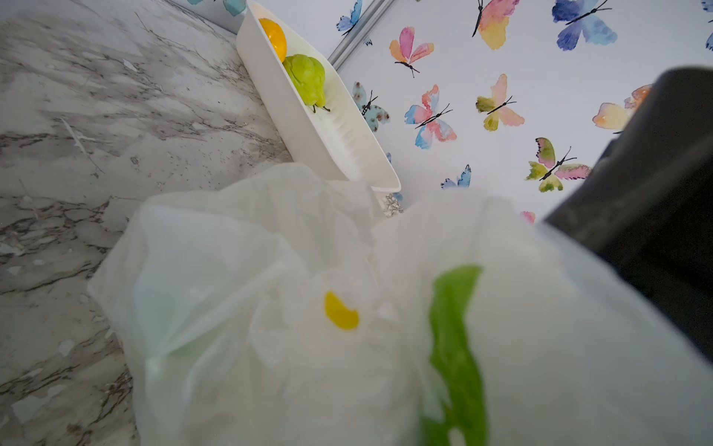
Prompt: How far off is point (218, 174) from whoever took this picture (mm)? Leave out the unit.
Response: 268

Prompt: Could you figure out which of point (285, 121) and point (123, 78) is farther away?
Response: point (285, 121)

Prompt: Determine the distance from point (285, 121) to point (123, 78). Answer in mm. Leave out the unit.
Response: 180

